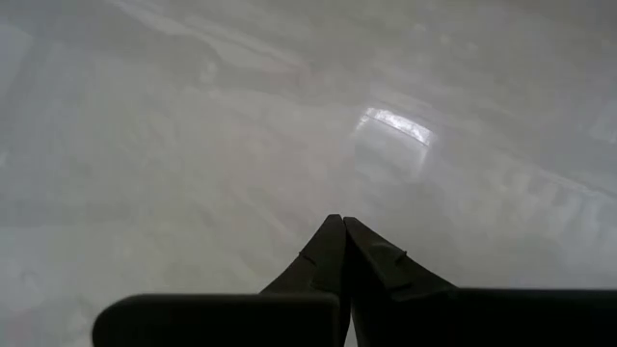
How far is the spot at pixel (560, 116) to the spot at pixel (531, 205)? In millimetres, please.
Best guess: 36 mm.

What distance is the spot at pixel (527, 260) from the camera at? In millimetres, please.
Depth: 115 mm.

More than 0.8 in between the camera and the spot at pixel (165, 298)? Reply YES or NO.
YES.

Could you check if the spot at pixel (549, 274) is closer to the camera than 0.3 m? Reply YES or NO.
YES.

